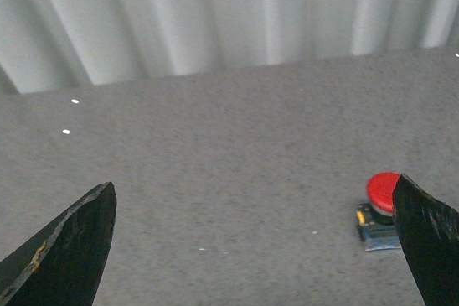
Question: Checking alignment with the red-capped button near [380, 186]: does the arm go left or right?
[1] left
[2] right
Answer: [2]

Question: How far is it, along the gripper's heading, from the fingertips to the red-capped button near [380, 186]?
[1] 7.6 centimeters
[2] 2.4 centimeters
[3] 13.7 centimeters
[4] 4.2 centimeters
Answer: [3]

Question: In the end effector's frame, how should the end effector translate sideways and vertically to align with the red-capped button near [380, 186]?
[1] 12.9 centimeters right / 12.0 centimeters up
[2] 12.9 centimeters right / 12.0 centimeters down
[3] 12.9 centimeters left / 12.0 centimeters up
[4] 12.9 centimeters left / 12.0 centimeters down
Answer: [2]

